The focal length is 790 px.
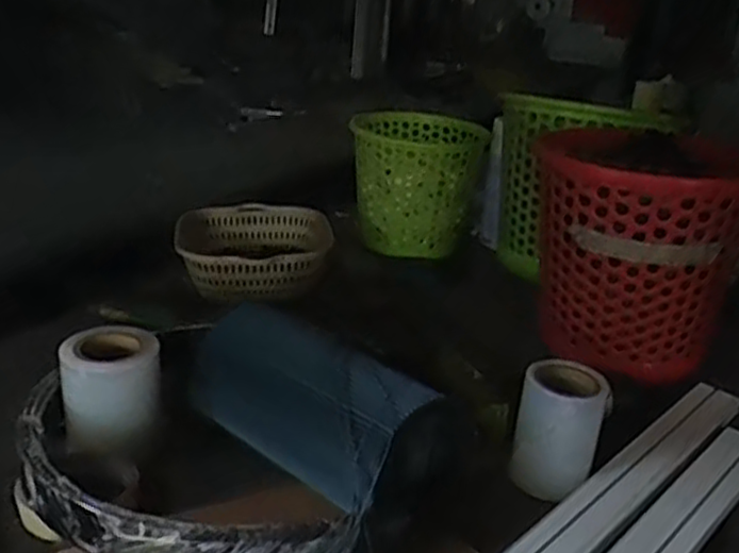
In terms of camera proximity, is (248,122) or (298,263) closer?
(298,263)

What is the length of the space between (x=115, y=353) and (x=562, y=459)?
411 mm

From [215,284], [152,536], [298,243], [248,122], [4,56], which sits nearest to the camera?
[152,536]

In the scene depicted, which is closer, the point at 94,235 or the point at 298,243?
the point at 298,243

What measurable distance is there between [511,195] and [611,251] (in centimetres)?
33.4

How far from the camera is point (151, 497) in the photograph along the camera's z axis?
656 millimetres

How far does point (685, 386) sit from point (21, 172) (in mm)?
1773

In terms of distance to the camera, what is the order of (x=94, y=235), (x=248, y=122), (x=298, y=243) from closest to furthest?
(x=298, y=243) → (x=94, y=235) → (x=248, y=122)

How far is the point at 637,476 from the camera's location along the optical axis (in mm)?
672

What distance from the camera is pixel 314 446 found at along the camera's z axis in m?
0.624

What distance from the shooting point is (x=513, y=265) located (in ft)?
3.814

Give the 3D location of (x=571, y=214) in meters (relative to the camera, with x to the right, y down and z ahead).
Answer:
(0.218, -0.067, 0.851)

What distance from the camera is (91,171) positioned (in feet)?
7.208

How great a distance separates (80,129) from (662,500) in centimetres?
192.7

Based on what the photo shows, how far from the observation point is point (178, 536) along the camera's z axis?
1.734 feet

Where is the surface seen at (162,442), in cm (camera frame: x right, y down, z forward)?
(-18.1, 14.6, 68.7)

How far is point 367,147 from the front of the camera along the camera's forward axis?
3.830 ft

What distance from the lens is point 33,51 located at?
6.670ft

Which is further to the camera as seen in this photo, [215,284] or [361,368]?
[215,284]

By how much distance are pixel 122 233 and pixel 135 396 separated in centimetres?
170.4

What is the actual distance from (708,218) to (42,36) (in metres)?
1.816

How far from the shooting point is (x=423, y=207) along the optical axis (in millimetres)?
1196

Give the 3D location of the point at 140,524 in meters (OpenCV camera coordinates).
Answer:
(-0.156, 0.169, 0.533)
